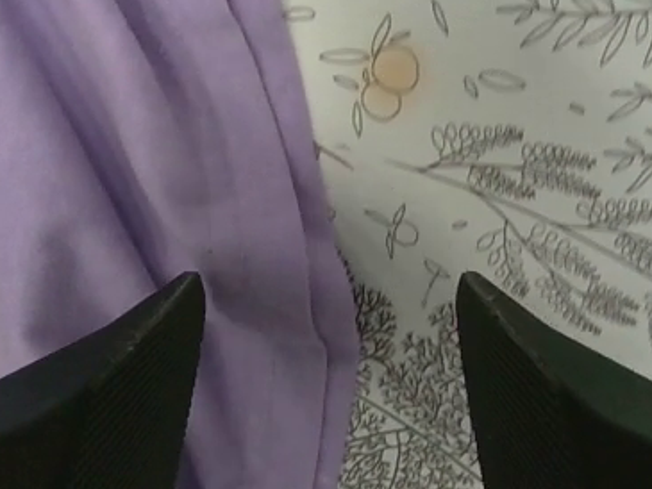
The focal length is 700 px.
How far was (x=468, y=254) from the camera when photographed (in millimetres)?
156

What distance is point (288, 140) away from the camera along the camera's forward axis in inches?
6.17

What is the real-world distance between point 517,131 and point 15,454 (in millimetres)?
113

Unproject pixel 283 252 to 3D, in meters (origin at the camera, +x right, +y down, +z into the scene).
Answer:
(-0.010, 0.002, 0.166)

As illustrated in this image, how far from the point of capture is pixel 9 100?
0.161 m

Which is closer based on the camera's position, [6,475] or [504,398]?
[6,475]

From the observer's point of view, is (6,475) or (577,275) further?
(577,275)

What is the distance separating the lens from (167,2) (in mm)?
151

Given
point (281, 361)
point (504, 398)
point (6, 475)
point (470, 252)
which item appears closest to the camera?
point (6, 475)

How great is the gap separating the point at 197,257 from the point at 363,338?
4.4 centimetres

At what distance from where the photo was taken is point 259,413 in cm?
18.5

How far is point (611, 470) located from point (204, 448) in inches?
5.36

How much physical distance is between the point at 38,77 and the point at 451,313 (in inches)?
4.28

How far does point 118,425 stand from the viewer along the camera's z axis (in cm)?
9.3

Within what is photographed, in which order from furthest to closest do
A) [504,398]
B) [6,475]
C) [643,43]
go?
1. [643,43]
2. [504,398]
3. [6,475]

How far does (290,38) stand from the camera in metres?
0.148

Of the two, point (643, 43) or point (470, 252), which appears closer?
point (643, 43)

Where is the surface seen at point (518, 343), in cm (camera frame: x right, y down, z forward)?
(2.8, 1.4, 10.2)

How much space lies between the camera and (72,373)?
3.61 inches

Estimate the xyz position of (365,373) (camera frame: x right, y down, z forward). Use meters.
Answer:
(0.010, 0.031, 0.174)

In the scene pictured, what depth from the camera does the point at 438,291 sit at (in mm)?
161

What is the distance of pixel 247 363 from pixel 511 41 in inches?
3.94

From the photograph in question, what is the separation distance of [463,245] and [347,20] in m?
0.055
